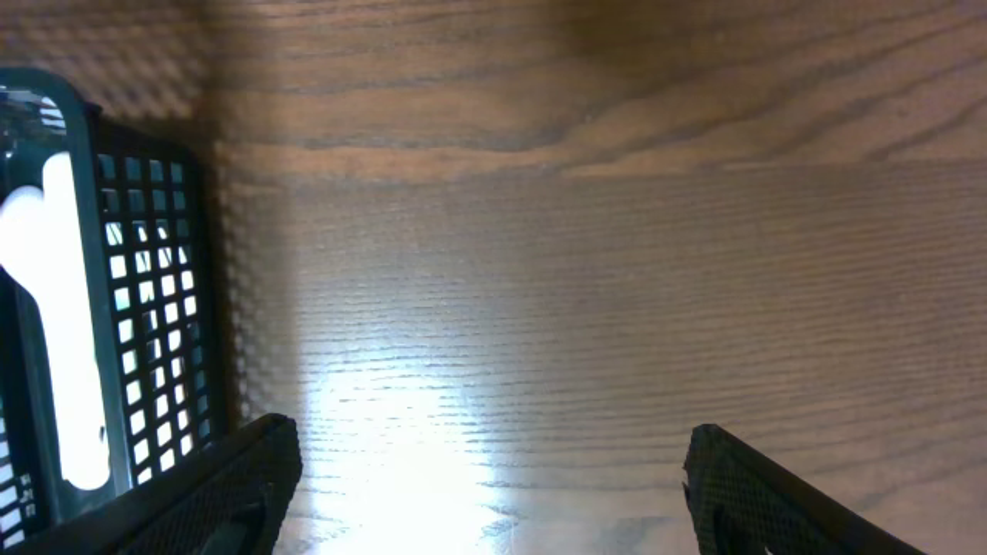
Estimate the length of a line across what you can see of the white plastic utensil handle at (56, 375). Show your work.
Real span ≈ 15.4 cm
Edges: (32, 187), (71, 483)
Apparent span = √((71 - 32)² + (483 - 187)²) = 299 px
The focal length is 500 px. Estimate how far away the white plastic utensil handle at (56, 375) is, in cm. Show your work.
Distance = focal length × real span / apparent span = 500 × 15.4 / 299 = 25.8 cm
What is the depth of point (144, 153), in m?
0.198
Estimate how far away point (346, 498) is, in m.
0.269
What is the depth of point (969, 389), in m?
0.246
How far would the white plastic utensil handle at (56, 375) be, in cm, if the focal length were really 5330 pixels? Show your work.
Distance = focal length × real span / apparent span = 5330 × 15.4 / 299 = 274.5 cm
